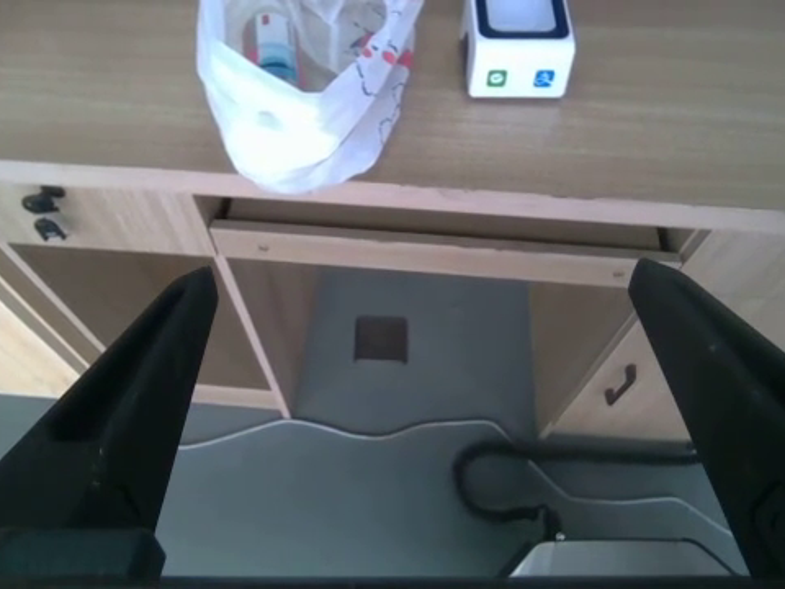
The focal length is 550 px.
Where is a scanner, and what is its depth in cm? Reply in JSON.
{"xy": [522, 43], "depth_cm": 50.0}
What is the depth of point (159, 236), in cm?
60.1
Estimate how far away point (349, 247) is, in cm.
58.9
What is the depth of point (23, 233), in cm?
61.5
